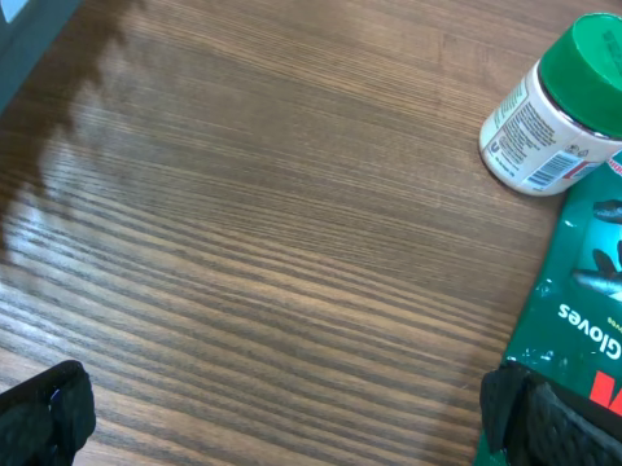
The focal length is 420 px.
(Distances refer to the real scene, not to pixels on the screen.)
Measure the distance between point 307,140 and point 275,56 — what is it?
0.235 ft

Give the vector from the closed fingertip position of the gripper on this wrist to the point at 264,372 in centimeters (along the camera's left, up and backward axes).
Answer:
(1.6, -2.8, -9.2)

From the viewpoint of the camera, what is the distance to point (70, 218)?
0.20 meters

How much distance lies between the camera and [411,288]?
0.22 m

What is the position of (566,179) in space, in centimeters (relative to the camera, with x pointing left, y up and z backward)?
(-15.0, 3.2, -25.2)

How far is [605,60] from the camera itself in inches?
8.25

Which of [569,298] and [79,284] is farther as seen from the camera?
[569,298]

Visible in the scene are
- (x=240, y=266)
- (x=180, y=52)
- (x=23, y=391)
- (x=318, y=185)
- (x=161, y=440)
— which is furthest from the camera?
(x=180, y=52)

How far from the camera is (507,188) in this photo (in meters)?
0.27

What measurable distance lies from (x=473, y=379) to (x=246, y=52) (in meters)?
0.24

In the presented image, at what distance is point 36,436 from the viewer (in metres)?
0.07

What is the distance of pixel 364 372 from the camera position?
7.77 inches

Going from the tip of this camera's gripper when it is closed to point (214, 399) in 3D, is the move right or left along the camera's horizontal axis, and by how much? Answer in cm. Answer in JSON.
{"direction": "left", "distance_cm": 3.6}

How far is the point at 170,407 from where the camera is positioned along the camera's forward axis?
0.17 m

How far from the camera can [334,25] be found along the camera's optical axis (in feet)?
1.01

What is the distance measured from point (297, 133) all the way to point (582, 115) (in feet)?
0.49

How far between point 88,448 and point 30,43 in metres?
0.20

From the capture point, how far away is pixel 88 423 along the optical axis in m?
0.10

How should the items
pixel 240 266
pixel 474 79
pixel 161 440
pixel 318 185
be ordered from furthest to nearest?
pixel 474 79 > pixel 318 185 > pixel 240 266 > pixel 161 440

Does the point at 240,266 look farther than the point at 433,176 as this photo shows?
No

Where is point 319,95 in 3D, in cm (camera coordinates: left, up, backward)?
(-0.5, 8.9, -27.2)

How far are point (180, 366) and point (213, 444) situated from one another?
1.36 inches

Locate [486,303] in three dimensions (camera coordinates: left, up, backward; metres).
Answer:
(-0.094, -0.038, -0.230)

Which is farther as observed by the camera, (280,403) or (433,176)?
(433,176)

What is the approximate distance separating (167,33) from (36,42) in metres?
0.08

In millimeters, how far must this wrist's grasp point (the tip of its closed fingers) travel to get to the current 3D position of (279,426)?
97

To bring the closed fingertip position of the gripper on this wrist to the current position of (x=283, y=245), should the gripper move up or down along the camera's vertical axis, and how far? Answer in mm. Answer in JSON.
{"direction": "up", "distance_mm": 28}
